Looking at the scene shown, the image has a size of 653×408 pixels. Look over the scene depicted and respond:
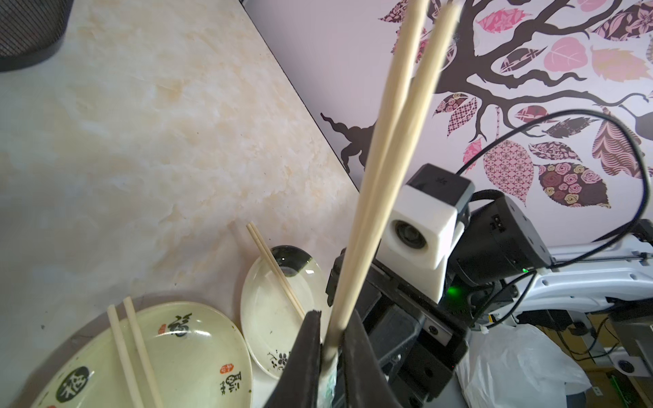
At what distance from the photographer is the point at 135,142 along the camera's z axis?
0.844ft

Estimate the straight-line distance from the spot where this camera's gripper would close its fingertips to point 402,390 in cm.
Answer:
10.8

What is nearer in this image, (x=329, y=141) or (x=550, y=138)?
(x=550, y=138)

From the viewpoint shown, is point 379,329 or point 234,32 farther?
point 234,32

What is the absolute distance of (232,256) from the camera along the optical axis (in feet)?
0.947

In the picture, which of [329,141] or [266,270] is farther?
[329,141]

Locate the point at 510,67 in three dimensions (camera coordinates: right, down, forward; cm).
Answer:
(38.1, -25.3, 47.8)

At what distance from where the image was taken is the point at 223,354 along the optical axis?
0.760 feet

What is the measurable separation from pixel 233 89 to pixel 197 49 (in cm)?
7.9

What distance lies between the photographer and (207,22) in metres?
0.445

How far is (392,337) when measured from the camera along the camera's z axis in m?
0.136

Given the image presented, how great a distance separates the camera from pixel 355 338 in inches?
2.99

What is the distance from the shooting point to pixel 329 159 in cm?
58.8

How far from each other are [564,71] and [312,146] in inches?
20.77

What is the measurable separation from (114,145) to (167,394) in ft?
0.761

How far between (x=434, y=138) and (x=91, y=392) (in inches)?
26.21

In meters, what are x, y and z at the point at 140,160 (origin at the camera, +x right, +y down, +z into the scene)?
(-0.210, -0.036, 0.254)

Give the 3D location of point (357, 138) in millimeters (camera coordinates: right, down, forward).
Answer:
(84, -157, 666)

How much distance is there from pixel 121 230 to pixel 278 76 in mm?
474

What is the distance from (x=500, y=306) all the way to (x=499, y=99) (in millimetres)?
461

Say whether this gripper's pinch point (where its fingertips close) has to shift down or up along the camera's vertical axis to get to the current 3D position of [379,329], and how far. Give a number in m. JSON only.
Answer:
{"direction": "down", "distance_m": 0.026}

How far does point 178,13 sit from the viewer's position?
39.5 centimetres

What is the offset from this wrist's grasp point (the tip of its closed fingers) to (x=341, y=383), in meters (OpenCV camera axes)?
(0.007, 0.043, 0.026)

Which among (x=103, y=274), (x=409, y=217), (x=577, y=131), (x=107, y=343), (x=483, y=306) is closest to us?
(x=409, y=217)

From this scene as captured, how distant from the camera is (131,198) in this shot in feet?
0.763

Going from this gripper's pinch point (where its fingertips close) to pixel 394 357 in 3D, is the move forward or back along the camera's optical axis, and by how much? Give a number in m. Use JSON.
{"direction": "forward", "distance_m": 0.045}

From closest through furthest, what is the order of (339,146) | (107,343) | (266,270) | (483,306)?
(107,343) < (483,306) < (266,270) < (339,146)
